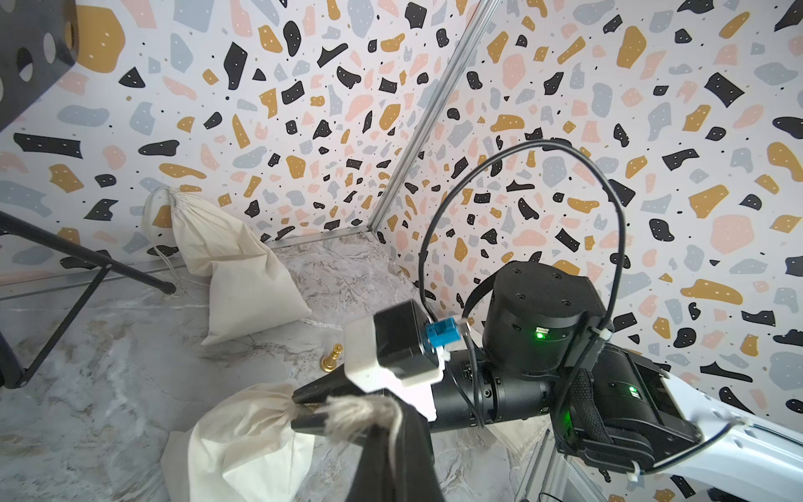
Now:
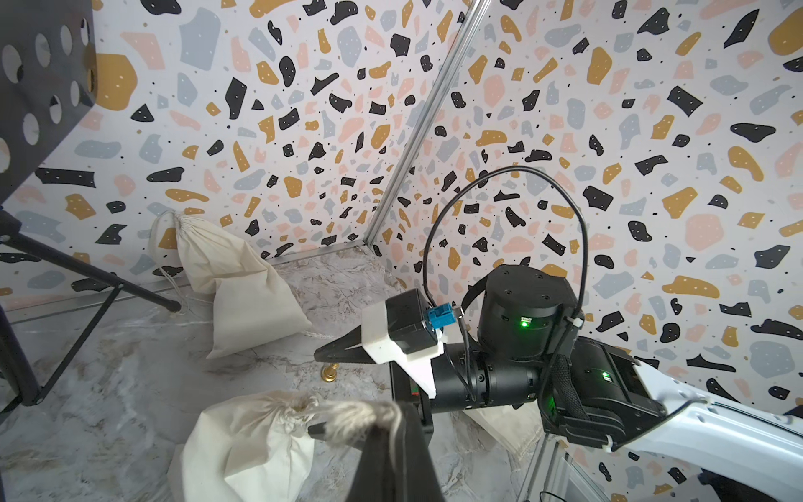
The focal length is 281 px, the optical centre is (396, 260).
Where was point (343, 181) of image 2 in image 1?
[348, 163]
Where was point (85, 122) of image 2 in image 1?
[67, 84]
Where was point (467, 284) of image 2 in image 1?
[473, 277]
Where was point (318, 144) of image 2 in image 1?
[323, 122]
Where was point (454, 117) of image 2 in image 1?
[469, 99]
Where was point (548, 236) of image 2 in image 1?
[562, 231]
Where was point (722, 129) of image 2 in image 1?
[763, 122]
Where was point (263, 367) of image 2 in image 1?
[261, 355]
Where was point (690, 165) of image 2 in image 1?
[723, 161]
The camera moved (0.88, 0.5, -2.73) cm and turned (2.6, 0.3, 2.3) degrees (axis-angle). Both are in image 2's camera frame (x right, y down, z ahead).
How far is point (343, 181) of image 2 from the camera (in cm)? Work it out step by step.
Match in image 1: (348, 163)
Lens distortion: small
Without the rotation = (348, 163) rotated by (-2.6, -0.3, -2.3) degrees = (344, 179)
Disparity in y = 179 - 181 = -2 px, too small to triangulate
Depth ≈ 73.1 cm
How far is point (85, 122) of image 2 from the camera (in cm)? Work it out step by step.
Match in image 1: (67, 84)
Lens distortion: small, but non-square pixels can throw off triangulation
Depth ≈ 34.8 cm
